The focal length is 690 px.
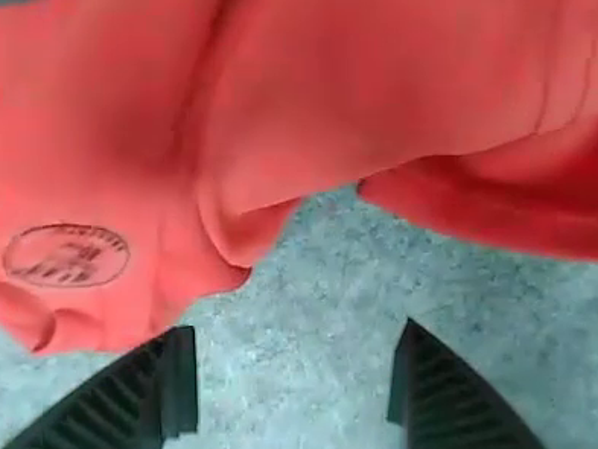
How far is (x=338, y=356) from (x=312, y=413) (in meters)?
0.021

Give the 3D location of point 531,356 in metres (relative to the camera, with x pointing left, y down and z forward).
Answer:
(-0.070, 0.040, 0.217)

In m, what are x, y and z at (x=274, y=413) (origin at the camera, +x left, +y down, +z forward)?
(0.008, 0.060, 0.218)

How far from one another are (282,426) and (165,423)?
0.356 ft

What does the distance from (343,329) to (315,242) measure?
2.9 cm

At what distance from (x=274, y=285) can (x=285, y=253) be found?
0.035 ft

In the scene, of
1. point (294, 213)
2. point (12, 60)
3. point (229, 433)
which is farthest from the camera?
point (229, 433)

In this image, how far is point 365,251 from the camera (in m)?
0.204

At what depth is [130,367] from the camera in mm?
114

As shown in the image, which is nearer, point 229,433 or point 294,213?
point 294,213

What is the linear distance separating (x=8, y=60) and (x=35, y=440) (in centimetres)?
9.3

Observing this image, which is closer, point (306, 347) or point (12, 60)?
point (12, 60)

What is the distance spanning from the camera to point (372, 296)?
20.8 centimetres

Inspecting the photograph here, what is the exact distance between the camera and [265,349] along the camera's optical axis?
21.1 cm

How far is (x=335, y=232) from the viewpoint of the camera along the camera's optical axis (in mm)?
202

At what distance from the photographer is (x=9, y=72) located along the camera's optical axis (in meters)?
0.150

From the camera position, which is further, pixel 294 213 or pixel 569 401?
pixel 569 401

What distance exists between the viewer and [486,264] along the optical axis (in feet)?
0.679

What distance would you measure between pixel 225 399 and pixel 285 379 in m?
0.020

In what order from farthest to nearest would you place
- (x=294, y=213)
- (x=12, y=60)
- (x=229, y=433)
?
(x=229, y=433) > (x=294, y=213) > (x=12, y=60)

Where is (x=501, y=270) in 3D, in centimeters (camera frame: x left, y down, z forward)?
(-5.9, 1.3, 20.8)

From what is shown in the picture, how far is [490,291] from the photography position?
21.0 cm

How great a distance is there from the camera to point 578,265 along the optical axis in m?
0.209
